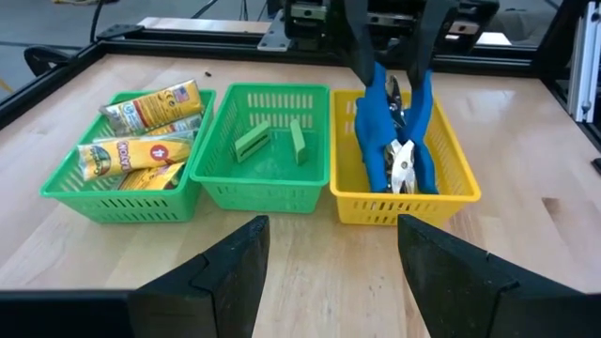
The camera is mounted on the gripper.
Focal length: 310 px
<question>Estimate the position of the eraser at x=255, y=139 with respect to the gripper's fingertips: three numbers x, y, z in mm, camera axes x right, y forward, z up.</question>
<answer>(-63, 231, 56)</answer>
